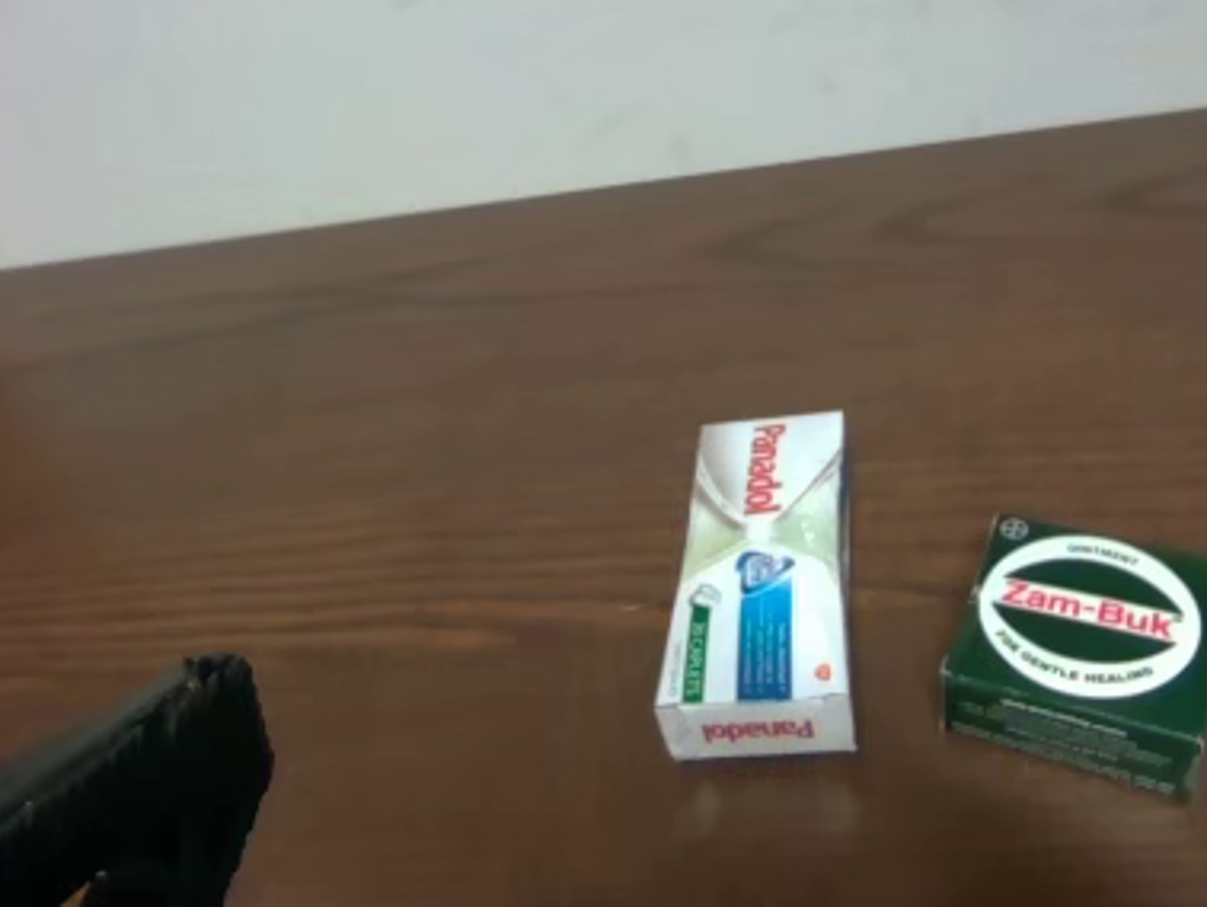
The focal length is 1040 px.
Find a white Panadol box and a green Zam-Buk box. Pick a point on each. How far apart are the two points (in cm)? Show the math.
White Panadol box: at (755, 681), depth ≈ 26.8 cm
Green Zam-Buk box: at (1087, 640), depth ≈ 26.4 cm
Offset across the image ≈ 8.6 cm
Depth offset = 26.8 - 26.4 = 0.4 cm
Total distance = sqrt(offset across the image^2 + depth offset^2) = sqrt(8.6^2 + 0.4^2) = 8.6 cm
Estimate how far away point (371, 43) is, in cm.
57.8
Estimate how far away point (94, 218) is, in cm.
63.6
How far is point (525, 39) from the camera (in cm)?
57.7
